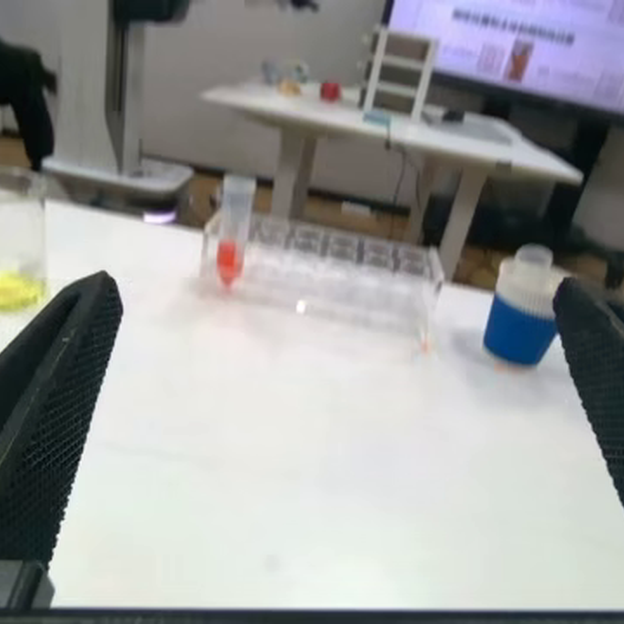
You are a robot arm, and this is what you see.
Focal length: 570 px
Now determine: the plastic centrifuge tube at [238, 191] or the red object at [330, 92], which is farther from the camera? red object
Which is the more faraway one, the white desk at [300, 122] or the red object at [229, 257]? white desk
